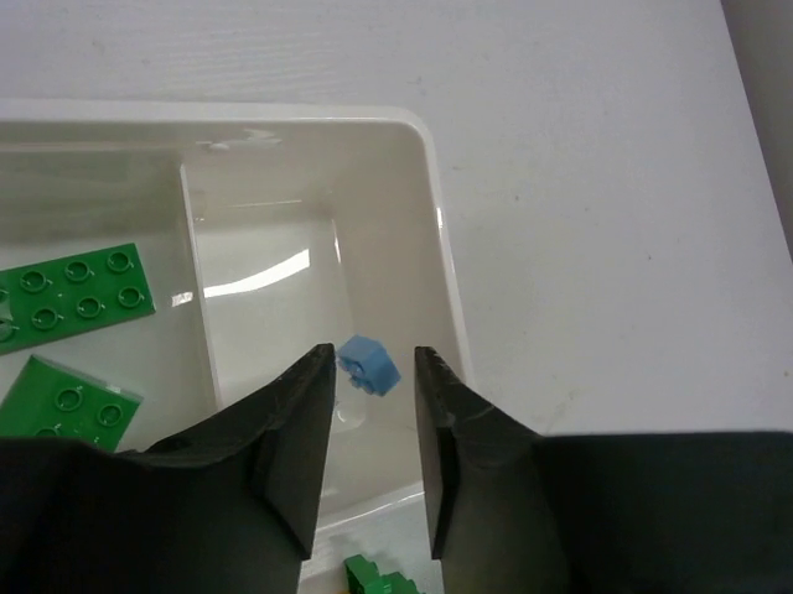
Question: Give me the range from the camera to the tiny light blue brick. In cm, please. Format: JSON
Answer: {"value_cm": 15.8}

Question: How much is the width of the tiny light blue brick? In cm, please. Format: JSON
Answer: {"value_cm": 2.3}

